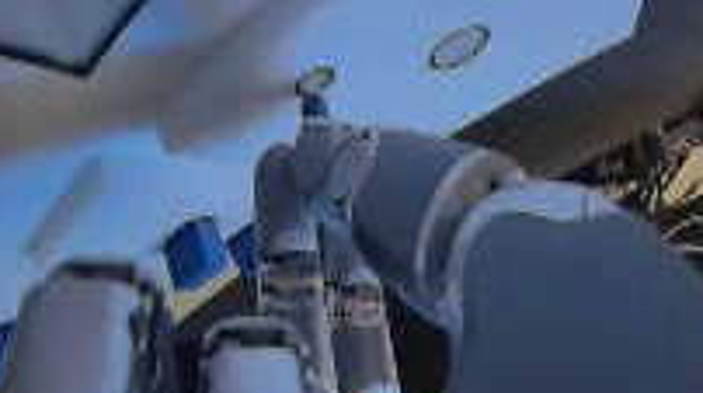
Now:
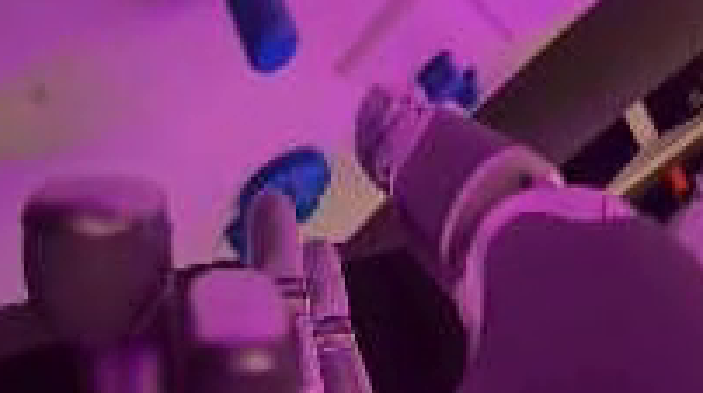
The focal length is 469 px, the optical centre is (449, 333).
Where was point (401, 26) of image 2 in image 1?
[119, 206]
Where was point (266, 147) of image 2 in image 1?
out of view
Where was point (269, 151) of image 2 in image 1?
out of view
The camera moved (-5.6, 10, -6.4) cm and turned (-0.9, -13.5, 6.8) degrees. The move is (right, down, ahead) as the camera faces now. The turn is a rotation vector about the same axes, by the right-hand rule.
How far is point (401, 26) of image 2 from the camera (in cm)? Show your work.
In image 1: (119, 206)
Lens distortion: too large to triangulate
Depth: about 21.9 cm
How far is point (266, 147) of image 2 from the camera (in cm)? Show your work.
In image 1: out of view, so can't triangulate
Depth: about 24.0 cm
